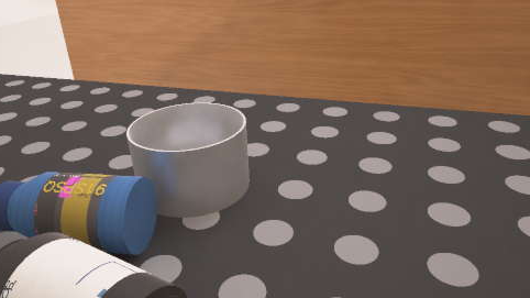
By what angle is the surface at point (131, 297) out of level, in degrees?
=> 1
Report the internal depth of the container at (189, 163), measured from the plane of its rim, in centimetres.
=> 4.5
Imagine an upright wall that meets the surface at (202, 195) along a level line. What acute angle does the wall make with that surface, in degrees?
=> 1
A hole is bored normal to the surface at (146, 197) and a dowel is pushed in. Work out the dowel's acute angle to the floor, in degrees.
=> 0
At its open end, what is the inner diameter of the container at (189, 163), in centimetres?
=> 7.9
